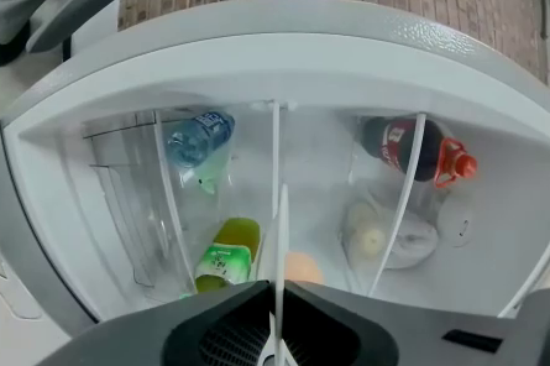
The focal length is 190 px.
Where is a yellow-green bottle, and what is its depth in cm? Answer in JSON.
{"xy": [226, 260], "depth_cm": 36.5}
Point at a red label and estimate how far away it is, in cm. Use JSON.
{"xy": [394, 131], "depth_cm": 28.6}
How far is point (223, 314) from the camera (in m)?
0.068
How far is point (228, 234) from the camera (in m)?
0.457
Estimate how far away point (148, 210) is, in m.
0.288
